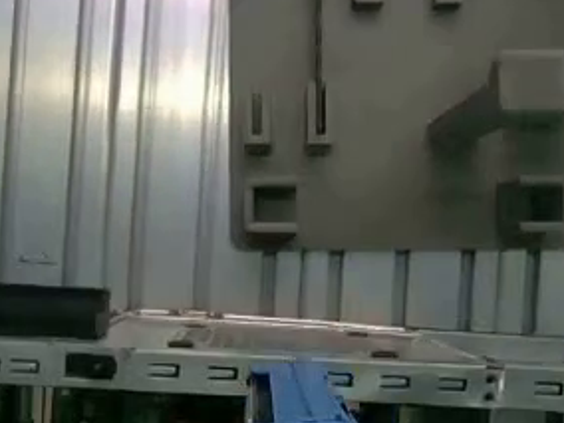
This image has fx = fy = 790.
- Is pixel (380, 14) in excess of 100cm from the lens?
A. Yes
B. No
- B.
- If you measured straight from pixel (318, 275) to pixel (40, 110) with a ruler, what would you get?
A. 19.5cm
B. 31.6cm
- A.
- How far is pixel (420, 48) from me, looking through this camera?
A. 80.8cm
B. 47.4cm
- B.
- Estimate the camera's range to pixel (40, 110).
A. 47.5cm
B. 163.9cm
C. 88.2cm
D. 304.5cm
- A.
- Work out how far pixel (493, 249) is from the camera's viewpoint.
A. 22.7cm
B. 47.3cm
C. 32.8cm
- B.
- Depth reading at pixel (102, 408)?
A. 73.6cm
B. 23.7cm
C. 41.8cm
D. 13.5cm
- C.
- how far is pixel (493, 249) from pixel (102, 408) in real life
A. 24.4cm
B. 12.4cm
- A.
